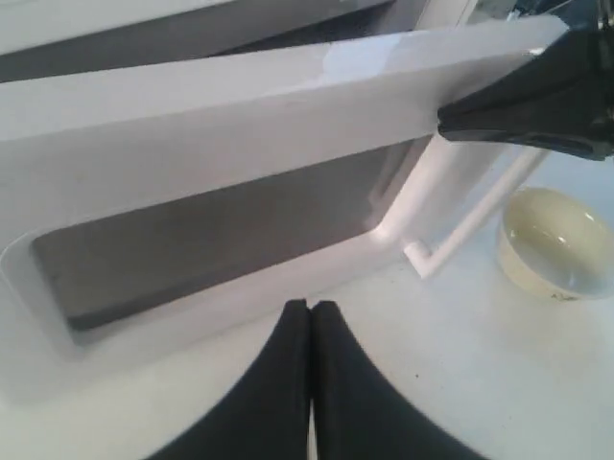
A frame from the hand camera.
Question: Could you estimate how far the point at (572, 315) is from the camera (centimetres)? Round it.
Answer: 47 cm

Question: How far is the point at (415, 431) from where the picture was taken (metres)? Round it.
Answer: 0.07 m

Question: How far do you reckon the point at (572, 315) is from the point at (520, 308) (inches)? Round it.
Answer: 2 in

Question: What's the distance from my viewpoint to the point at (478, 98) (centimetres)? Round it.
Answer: 22 cm

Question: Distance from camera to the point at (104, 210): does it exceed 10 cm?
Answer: yep

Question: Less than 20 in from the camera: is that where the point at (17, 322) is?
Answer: yep

